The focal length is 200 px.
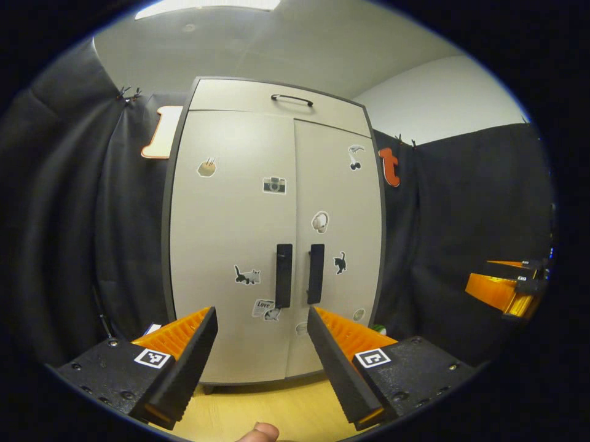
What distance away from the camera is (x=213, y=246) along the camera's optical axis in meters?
0.344

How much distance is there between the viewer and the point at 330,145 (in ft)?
1.519

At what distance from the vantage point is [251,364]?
352 millimetres

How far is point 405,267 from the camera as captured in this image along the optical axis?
1100mm

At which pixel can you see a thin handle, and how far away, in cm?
(293, 98), 43.8 cm

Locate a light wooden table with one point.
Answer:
[264, 399]

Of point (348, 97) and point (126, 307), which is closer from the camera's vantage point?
point (126, 307)

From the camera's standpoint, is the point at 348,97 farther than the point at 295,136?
Yes

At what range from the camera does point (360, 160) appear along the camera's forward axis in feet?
1.628

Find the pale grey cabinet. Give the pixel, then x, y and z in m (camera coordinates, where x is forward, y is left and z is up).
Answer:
(273, 239), at (0.391, 0.043, -0.043)

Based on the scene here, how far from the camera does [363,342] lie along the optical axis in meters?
0.089

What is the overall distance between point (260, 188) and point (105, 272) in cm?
70.6

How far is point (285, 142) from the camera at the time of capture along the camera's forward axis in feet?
1.361

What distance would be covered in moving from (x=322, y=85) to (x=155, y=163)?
2.069 meters

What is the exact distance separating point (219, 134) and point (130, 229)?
1.854 ft

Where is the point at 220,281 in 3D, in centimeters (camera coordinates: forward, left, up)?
(34.5, 14.1, -13.5)

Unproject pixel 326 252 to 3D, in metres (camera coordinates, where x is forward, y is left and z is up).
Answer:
(0.437, -0.072, -0.079)

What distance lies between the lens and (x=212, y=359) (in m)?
0.319

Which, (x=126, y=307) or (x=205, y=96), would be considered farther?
(x=126, y=307)

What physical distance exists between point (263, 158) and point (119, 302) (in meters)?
0.811
